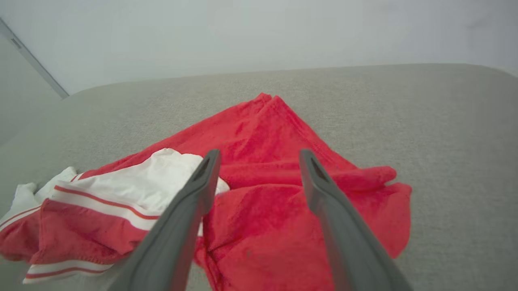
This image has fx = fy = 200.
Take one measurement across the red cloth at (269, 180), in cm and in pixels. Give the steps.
Actual size ≈ 18.6 cm
Opposite edges: (199, 264), (312, 130)
Size in pixels = √((312 − 199)² + (264 − 130)²) = 175 px
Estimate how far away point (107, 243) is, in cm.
18.1
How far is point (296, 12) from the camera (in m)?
0.482
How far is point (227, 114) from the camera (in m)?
0.303
